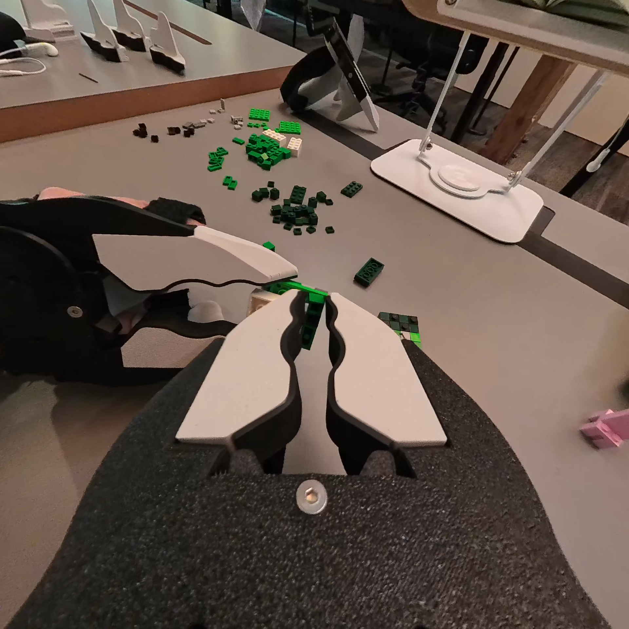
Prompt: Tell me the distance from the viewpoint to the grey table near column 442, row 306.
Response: 0.255 m.

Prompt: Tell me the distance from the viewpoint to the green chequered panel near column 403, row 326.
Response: 0.215 m.

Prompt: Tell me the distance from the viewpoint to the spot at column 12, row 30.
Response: 0.364 m.

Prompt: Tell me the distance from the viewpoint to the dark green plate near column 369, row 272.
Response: 0.259 m.

